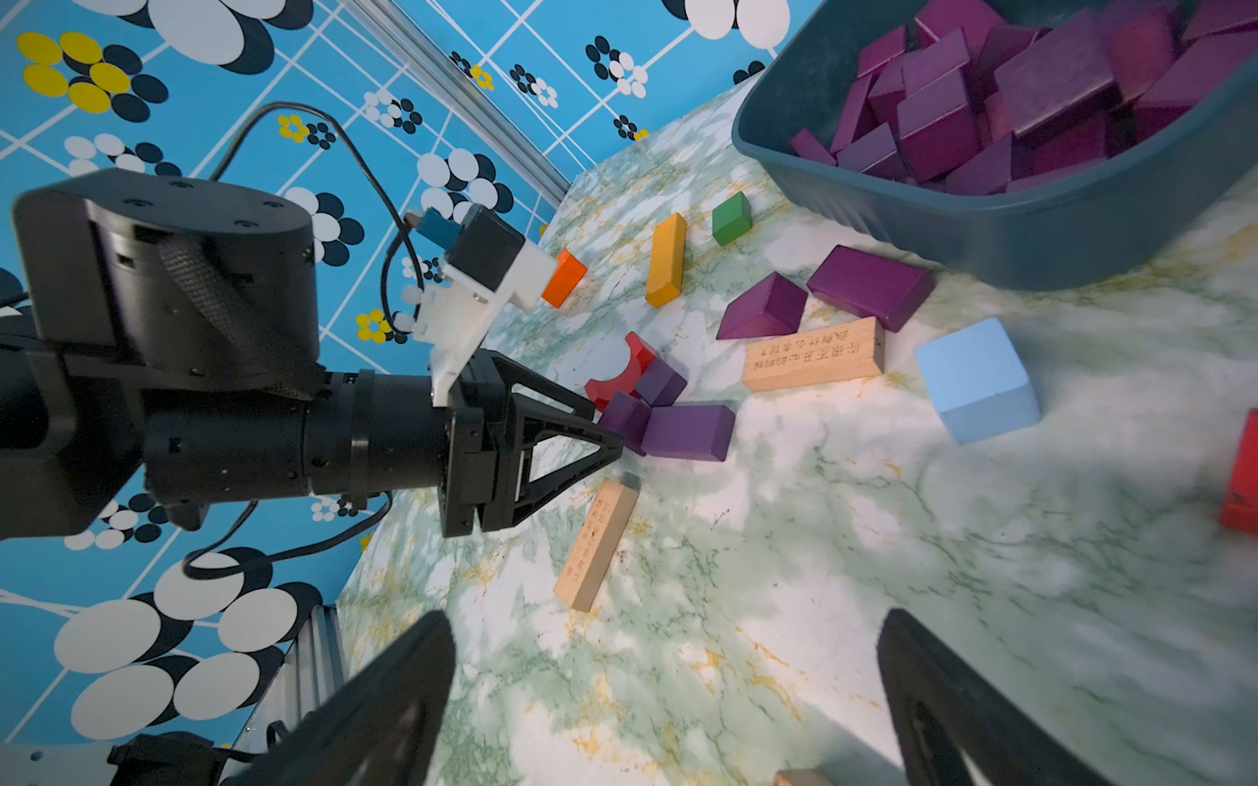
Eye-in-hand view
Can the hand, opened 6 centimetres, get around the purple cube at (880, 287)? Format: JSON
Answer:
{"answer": true}
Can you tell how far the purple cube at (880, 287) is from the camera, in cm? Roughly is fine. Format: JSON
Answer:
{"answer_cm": 22}
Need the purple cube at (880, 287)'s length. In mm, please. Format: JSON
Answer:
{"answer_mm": 57}
